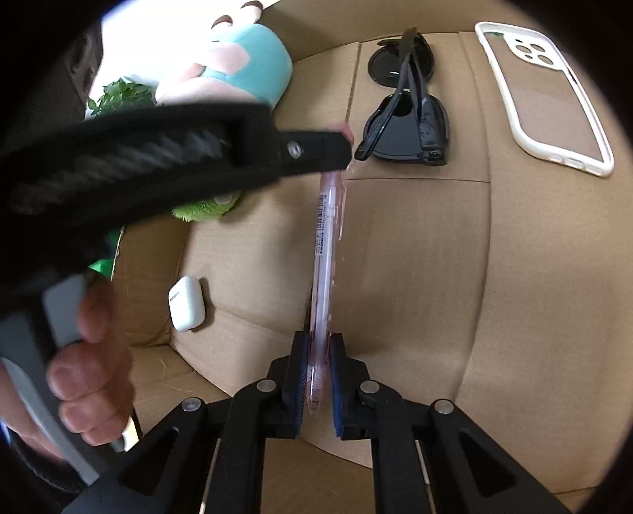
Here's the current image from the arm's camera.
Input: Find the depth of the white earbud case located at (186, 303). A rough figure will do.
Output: 17 centimetres.
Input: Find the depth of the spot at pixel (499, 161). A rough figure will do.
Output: 9 centimetres.
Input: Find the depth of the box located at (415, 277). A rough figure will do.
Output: 11 centimetres.
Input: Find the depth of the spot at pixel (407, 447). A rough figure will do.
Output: 5 centimetres.
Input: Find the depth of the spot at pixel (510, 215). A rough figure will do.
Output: 9 centimetres.
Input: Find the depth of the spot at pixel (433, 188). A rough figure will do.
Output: 11 centimetres.
